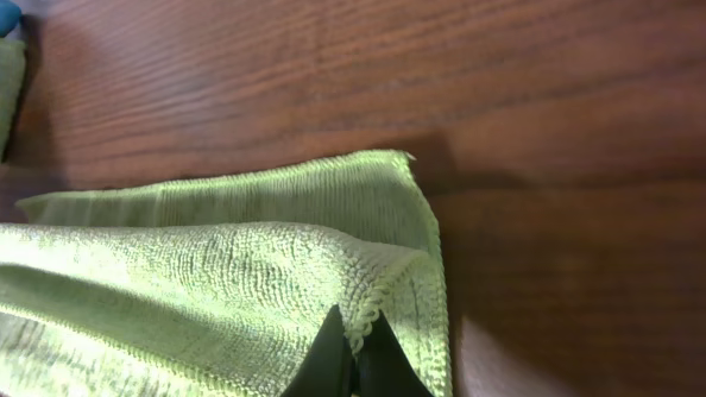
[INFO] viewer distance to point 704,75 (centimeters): 10
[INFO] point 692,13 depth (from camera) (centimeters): 11
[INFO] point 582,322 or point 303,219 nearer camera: point 582,322
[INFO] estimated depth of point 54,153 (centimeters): 27
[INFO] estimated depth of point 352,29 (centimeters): 16
